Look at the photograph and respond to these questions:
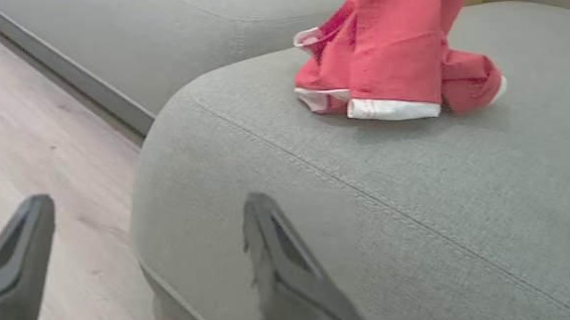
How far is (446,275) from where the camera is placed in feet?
1.260

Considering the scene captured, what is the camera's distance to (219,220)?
48.1 cm

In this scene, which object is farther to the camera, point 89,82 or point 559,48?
point 89,82

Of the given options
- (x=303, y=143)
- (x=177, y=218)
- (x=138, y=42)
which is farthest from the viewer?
(x=138, y=42)

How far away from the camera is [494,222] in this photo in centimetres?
40.2

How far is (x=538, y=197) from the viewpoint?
0.424m

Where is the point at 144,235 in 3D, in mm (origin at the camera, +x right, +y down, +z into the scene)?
(-168, 91, 564)

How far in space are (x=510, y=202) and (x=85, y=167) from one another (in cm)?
75.2

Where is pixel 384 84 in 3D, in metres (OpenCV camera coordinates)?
(0.082, -0.066, 0.452)

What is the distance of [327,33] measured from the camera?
50.3 cm

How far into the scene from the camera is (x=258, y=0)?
2.800 ft

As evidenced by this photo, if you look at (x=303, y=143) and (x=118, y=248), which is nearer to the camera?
(x=303, y=143)

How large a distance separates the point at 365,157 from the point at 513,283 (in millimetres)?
140

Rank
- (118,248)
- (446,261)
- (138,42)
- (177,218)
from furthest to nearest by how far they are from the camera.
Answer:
(138,42)
(118,248)
(177,218)
(446,261)

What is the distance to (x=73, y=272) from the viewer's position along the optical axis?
687 millimetres

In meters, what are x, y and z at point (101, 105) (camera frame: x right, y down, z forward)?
(-0.458, -0.139, 1.152)

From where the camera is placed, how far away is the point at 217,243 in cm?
48.6

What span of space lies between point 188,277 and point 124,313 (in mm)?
194

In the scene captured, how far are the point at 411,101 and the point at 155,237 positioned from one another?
0.308 meters

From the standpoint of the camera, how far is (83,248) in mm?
734

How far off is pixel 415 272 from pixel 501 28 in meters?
0.618

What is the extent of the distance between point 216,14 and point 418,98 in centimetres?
45.7

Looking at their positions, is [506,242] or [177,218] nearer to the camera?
[506,242]
